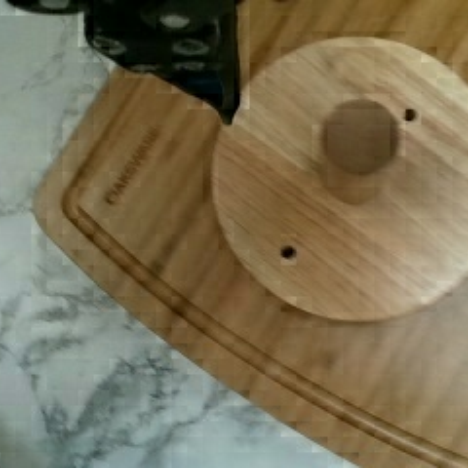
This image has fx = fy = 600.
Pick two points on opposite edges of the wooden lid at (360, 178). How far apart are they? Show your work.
Physical size ≈ 14.1 cm
Edges: (293, 303), (428, 54)
Size in pixels = √((428 − 293)² + (303 − 54)²) = 283 px
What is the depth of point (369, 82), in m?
0.303
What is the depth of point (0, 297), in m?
0.354
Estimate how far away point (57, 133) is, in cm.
36.5
